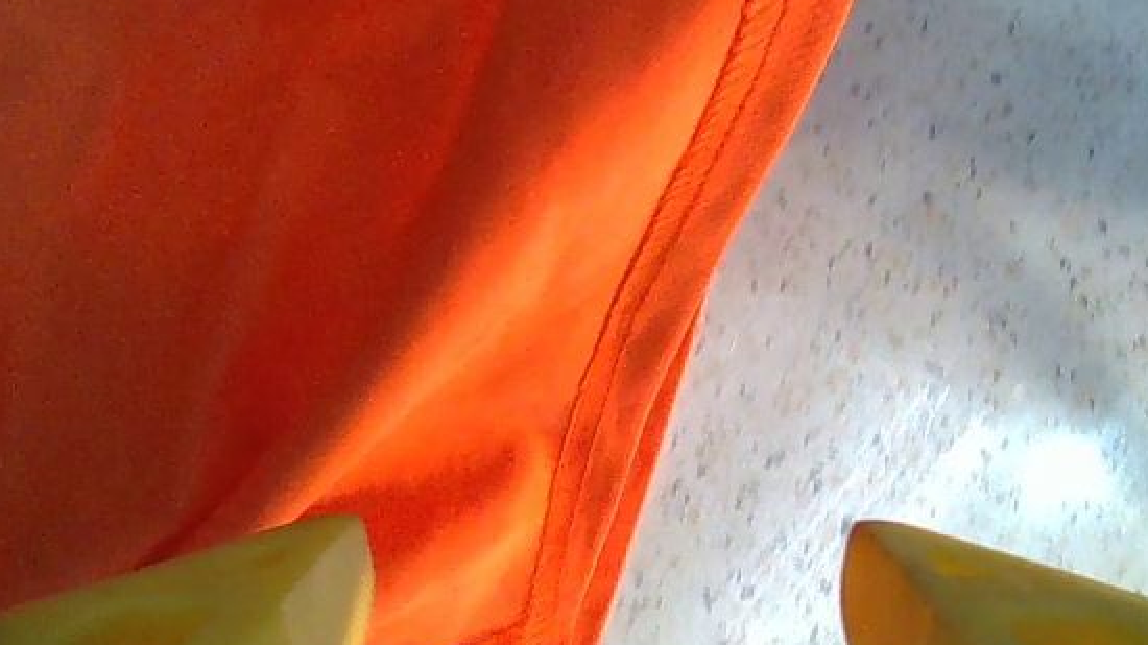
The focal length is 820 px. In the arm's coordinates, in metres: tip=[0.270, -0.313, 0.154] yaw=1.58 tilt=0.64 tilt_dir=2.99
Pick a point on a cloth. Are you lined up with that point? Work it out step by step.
Cloth: at (353, 130)
Going straight down, the gripper lands at: (548, 464)
Error right in the picture ~ -0.045 m
Error up in the picture ~ 0.075 m
Picture right, in the arm's axes = (cos(yaw), sin(yaw)) = (cos(1.58), sin(1.58)) = (-0.009, 1.000)
Picture up, in the arm's axes = (-sin(yaw), cos(yaw)) = (-1.000, -0.009)
Move = error right * picture right + error up * picture up = -0.045 * (-0.009, 1.000) + 0.075 * (-1.000, -0.009) = (-0.075, -0.046) m
Goal = tip + move = (0.270, -0.313) + (-0.075, -0.046) = (0.195, -0.359) m
Length of the move = sqrt((-0.075)**2 + (-0.046)**2) = 0.088 m
Lined up (within 0.02 m)? 0.088 >= 0.02, so no
